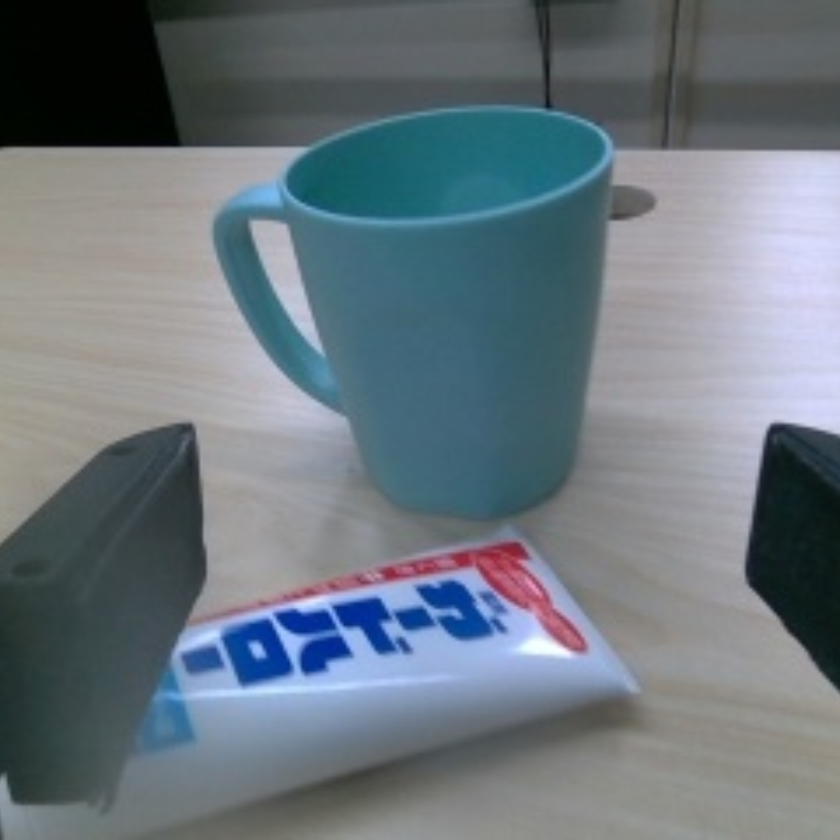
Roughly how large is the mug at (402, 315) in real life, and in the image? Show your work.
True size ~ 12.0 cm
Opposite edges: (388, 500), (419, 112)
Apparent size = sqrt((419 - 388)**2 + (500 - 112)**2) = 389 px
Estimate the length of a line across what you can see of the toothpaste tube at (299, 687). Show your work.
True size ~ 4.0 cm
Opposite edges: (274, 600), (325, 778)
Apparent size = sqrt((325 - 274)**2 + (778 - 600)**2) = 185 px
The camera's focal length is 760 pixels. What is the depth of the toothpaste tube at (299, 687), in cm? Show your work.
Distance from the camera = focal length * true size / apparent size = 760 * 4.0 / 185 = 16.4 cm
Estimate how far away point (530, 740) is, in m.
0.17
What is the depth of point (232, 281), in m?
0.24
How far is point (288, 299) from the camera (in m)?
0.36
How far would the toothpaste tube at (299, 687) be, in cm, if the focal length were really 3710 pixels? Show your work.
Distance from the camera = focal length * true size / apparent size = 3710 * 4.0 / 185 = 80.2 cm
